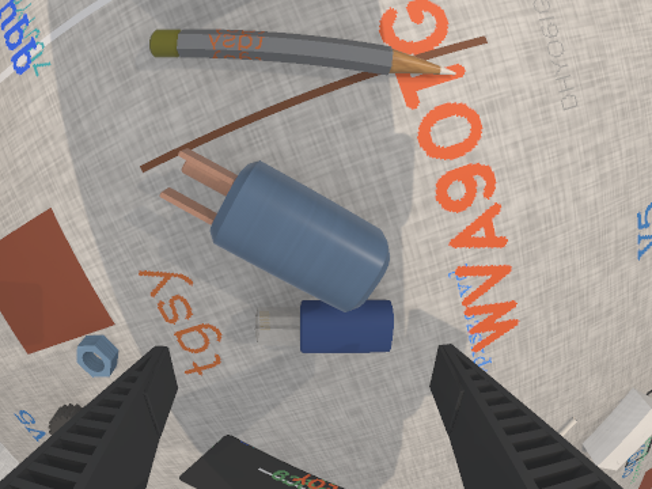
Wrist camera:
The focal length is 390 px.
Is the block less than 400 mm away from the gripper tips or not? Write 1 for yes and 0 for no.
1
Is the pencil less than 51 mm away from the gripper tips or not? Write 1 for yes and 0 for no.
0
Is the nut less than 40 mm away from the gripper tips or not? Write 1 for yes and 0 for no.
0
